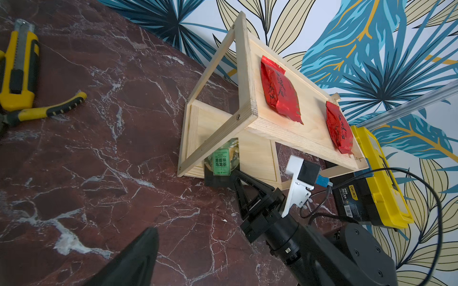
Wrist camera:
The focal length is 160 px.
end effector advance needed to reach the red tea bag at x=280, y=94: 155mm
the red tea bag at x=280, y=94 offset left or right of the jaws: right: 69mm
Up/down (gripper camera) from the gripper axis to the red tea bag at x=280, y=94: up
